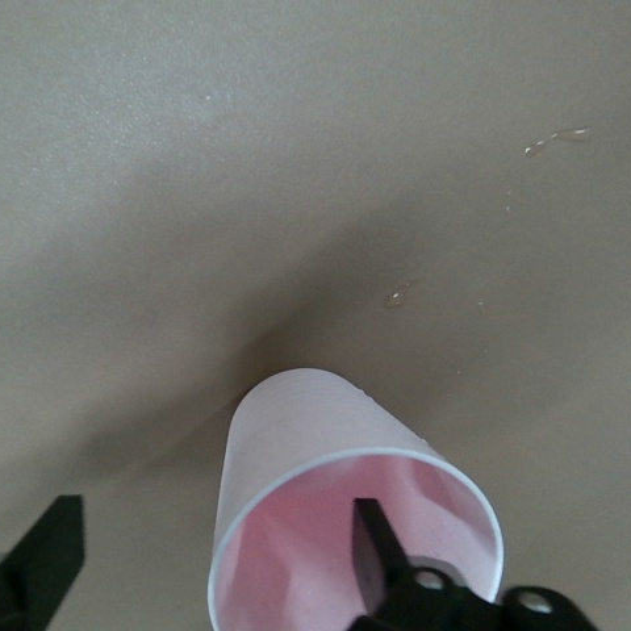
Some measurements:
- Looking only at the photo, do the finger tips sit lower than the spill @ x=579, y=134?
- yes
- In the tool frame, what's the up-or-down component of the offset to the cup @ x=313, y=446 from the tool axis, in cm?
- up by 3.5 centimeters
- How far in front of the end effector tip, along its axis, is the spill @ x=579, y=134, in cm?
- 3.4 centimeters
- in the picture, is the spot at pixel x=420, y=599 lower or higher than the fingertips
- lower
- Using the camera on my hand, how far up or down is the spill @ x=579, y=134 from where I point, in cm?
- up by 12.9 centimeters
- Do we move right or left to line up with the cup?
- right
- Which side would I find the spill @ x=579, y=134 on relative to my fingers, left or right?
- right
